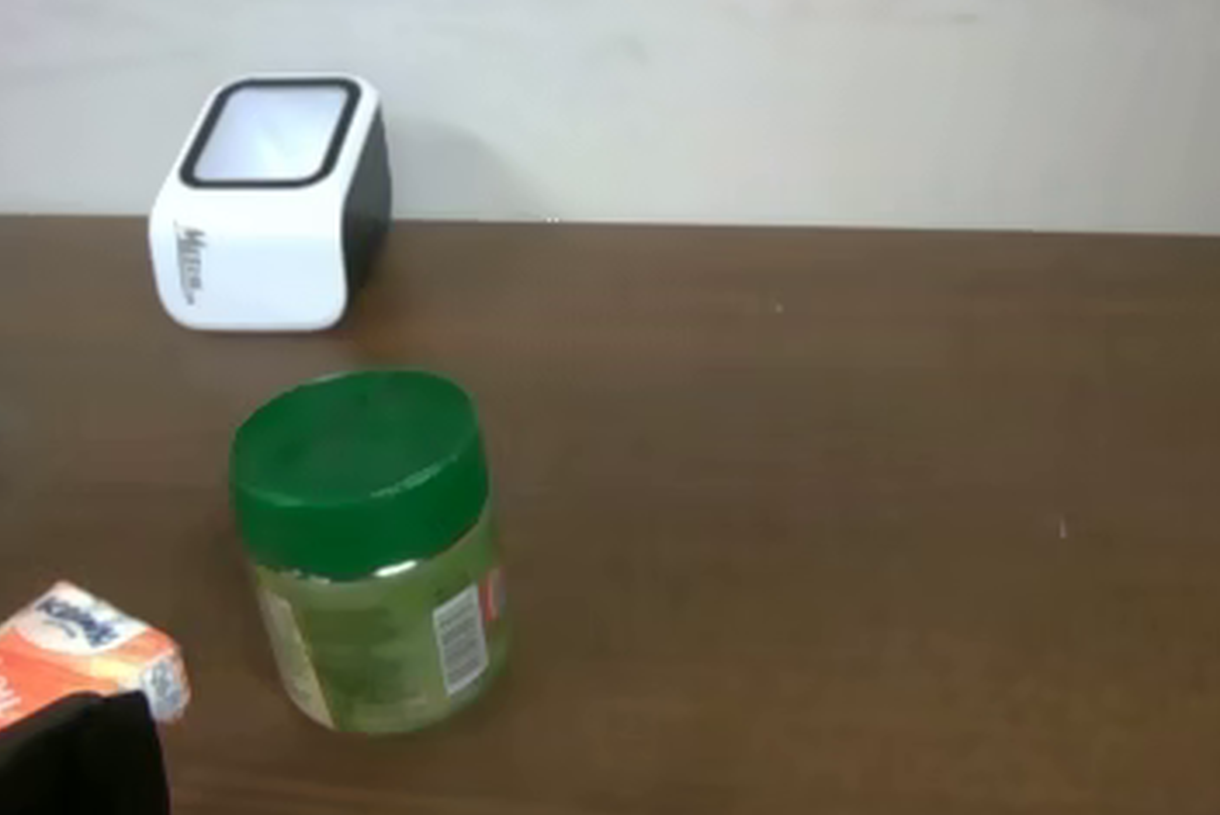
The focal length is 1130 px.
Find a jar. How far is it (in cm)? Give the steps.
Pixel: (358, 456)
Edge pixels: (342, 375), (401, 730)
Size in pixels = sqrt((401 - 342)^2 + (730 - 375)^2) = 360 px
True size ≈ 10.0 cm
Depth = focal length * true size / size in pixels = 1130 * 10.0 / 360 = 31.4 cm
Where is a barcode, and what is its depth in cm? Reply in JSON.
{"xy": [459, 619], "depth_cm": 30.4}
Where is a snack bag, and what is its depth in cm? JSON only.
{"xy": [71, 646], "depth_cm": 30.6}
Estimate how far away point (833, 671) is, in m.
0.34
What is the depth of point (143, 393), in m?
0.48
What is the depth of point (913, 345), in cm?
50.7
